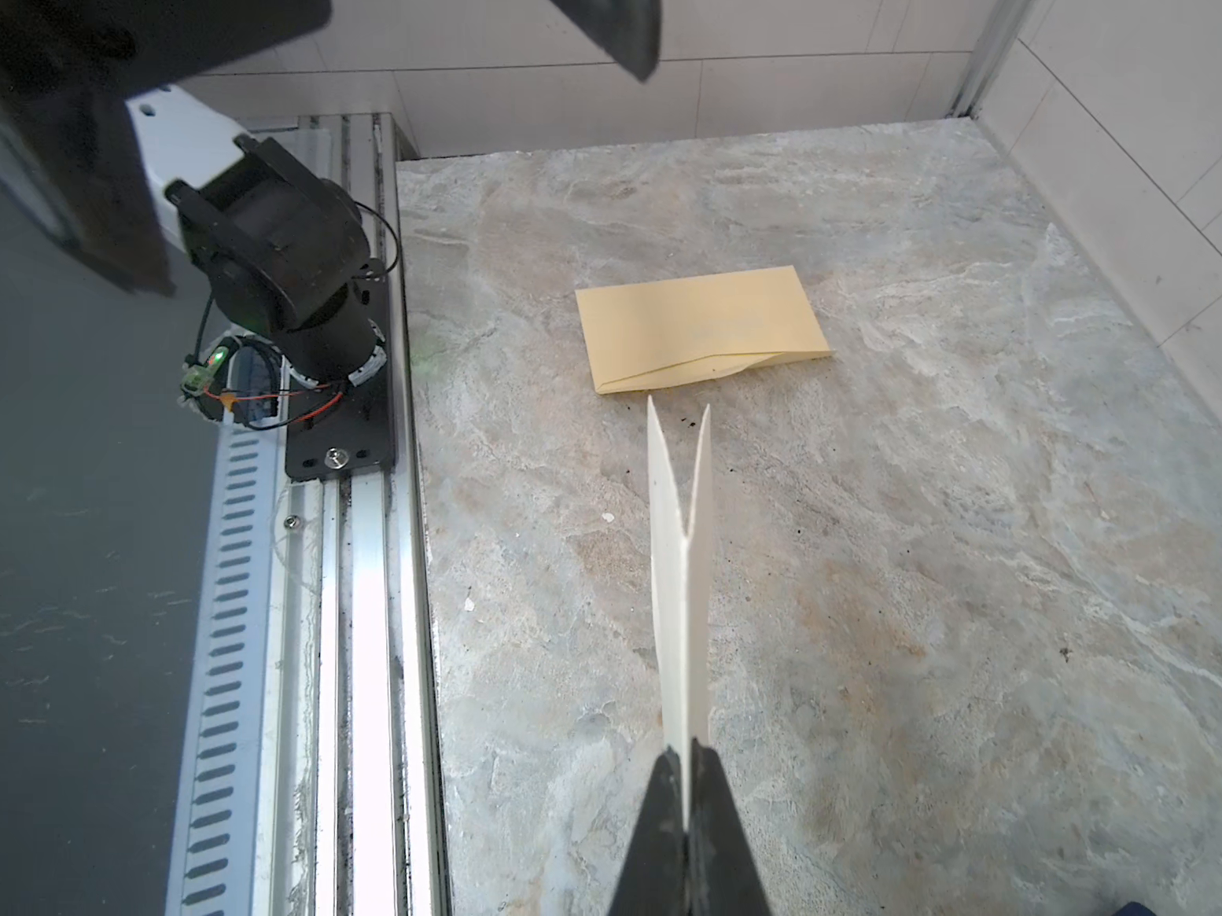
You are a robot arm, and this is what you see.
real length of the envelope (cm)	21.8
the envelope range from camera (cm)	48.4
